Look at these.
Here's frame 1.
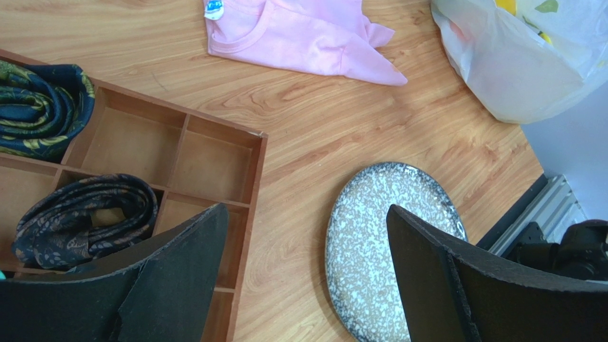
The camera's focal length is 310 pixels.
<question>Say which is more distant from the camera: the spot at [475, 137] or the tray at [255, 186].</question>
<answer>spot at [475, 137]</answer>
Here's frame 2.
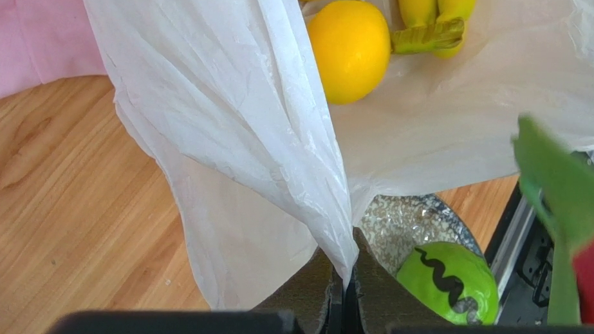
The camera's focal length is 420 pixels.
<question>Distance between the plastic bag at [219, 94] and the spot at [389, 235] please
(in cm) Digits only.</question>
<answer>27.2</answer>
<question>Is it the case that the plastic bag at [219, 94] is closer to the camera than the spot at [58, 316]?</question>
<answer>Yes</answer>
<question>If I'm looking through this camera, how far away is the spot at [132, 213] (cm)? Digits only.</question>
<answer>27.6</answer>
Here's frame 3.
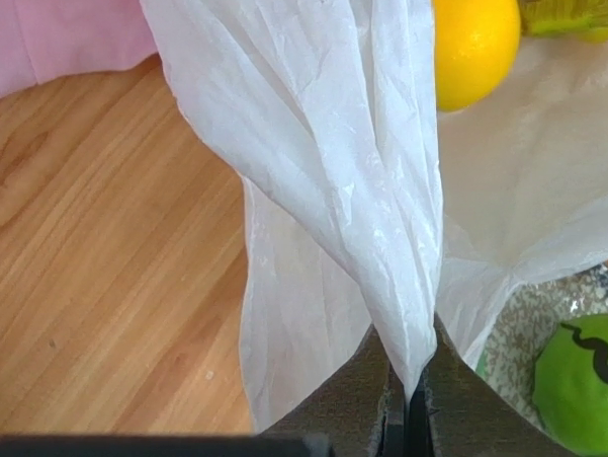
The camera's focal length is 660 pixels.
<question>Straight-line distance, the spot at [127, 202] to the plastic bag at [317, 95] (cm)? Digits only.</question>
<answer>19.4</answer>
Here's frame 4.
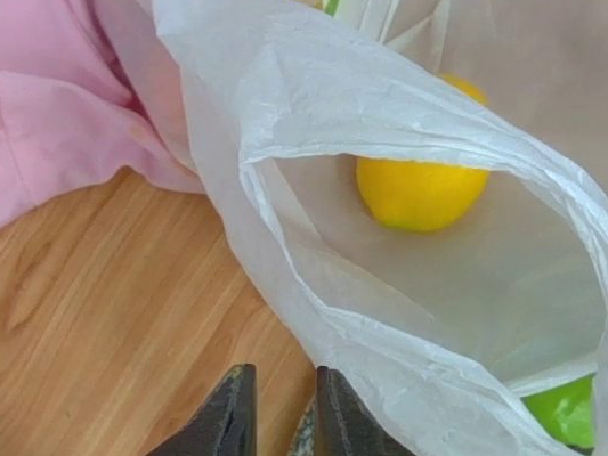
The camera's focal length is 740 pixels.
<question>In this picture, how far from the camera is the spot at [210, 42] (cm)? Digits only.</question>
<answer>23.3</answer>
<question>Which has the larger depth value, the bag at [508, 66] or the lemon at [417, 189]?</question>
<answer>bag</answer>
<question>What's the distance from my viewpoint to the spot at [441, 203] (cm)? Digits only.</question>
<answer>36.3</answer>
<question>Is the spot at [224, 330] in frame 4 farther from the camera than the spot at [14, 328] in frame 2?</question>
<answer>Yes</answer>
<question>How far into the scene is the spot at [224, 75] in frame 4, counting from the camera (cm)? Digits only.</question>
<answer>22.3</answer>
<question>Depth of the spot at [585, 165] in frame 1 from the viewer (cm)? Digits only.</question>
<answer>70.6</answer>
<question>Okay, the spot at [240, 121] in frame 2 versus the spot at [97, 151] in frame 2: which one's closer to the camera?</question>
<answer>spot at [240, 121] in frame 2</answer>
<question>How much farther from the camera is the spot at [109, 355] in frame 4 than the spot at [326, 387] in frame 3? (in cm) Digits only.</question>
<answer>26.4</answer>
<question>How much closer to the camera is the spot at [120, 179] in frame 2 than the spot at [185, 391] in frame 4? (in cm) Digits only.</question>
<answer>9.0</answer>
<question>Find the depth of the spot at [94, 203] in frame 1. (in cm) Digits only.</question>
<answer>26.5</answer>
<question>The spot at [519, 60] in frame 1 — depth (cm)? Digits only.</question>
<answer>56.1</answer>
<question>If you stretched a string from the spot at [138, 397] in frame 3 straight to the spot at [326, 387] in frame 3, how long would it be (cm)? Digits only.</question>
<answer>21.2</answer>
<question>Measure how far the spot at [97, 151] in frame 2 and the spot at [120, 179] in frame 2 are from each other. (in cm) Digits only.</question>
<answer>2.1</answer>
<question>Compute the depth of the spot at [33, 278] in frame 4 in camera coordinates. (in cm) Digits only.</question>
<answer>35.6</answer>
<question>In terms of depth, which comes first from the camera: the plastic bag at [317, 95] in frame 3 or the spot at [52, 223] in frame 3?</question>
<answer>plastic bag at [317, 95] in frame 3</answer>
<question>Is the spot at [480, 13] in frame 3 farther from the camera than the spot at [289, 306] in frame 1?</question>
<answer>No</answer>
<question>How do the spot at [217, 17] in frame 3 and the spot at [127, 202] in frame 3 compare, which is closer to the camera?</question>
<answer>spot at [217, 17] in frame 3</answer>
